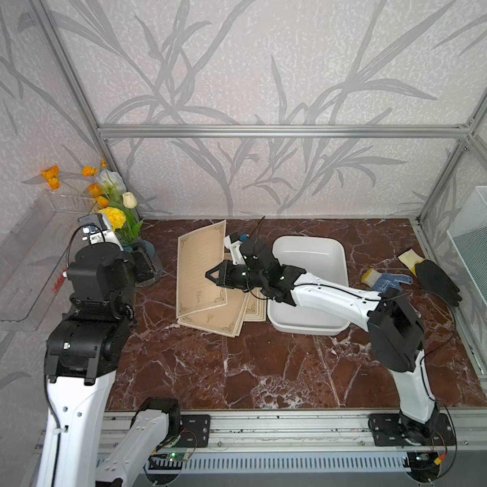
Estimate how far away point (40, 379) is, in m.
0.754
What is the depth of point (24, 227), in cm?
69.9
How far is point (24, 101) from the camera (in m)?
0.704
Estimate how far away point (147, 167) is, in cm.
108.3
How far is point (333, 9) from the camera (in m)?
0.737
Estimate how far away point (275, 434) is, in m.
0.757
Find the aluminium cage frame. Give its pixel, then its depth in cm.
(466, 133), 95.7 cm
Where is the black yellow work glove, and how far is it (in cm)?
(442, 289), 100.6 cm
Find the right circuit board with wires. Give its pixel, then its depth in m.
(424, 467), 0.726 m
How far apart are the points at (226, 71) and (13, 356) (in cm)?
88.7
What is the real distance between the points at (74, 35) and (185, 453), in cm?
108.4
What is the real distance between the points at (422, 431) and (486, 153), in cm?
78.9
